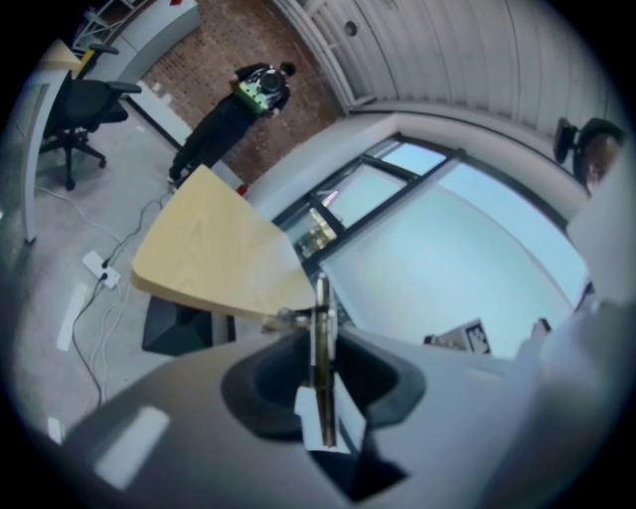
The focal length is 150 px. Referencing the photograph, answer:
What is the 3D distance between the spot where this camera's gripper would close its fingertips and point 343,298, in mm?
989

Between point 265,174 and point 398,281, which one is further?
point 265,174

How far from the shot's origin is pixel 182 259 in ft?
0.705

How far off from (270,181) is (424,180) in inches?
73.94

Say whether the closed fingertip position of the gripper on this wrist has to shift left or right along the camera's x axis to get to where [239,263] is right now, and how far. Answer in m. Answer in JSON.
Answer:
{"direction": "left", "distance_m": 0.217}

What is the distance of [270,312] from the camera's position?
0.347 metres

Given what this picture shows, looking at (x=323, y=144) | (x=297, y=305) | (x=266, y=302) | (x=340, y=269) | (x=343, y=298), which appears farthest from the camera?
(x=323, y=144)

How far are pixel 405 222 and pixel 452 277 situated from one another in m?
0.552

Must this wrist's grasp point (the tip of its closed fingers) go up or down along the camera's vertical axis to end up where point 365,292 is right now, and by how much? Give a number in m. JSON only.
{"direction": "down", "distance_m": 0.229}

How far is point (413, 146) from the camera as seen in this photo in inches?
60.15

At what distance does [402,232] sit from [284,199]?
53.16 inches

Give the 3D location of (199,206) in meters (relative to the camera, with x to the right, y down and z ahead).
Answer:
(-0.339, -0.130, 0.346)

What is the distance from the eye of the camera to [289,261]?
702mm

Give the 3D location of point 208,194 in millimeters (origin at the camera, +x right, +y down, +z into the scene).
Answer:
(-380, -199, 424)

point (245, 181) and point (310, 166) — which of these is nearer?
point (310, 166)

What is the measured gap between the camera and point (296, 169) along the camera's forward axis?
170.5cm

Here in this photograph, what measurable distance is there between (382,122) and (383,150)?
0.372 m

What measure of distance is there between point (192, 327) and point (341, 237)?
1194 mm

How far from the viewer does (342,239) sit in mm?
1171

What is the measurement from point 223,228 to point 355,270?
3.079ft

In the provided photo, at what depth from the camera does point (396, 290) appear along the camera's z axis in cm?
90.4

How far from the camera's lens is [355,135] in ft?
4.955

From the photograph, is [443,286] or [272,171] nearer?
[443,286]

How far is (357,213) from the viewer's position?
1.459 m

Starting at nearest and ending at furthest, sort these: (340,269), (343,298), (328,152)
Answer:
(343,298) → (340,269) → (328,152)

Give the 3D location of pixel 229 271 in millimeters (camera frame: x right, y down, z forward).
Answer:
(-208, 45, 312)

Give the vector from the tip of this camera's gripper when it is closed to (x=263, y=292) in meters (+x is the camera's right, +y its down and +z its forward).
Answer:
(-0.155, 0.054, 0.266)
